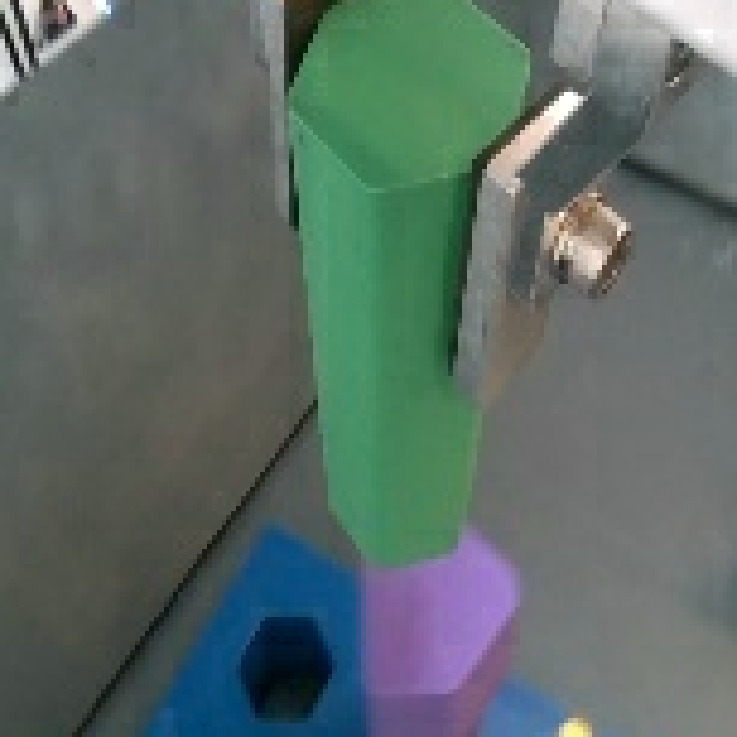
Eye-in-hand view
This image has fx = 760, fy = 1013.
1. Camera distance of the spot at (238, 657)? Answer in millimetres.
Maybe 341 millimetres.
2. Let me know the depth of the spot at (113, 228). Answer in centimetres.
Looks like 40.8 centimetres.
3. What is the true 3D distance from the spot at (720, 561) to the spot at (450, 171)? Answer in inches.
Best guess: 14.4 inches.
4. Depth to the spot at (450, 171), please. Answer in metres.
Somewhere near 0.120 metres.
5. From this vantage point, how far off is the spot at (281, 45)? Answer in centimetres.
About 13.8 centimetres.
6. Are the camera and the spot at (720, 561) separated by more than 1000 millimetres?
Nope
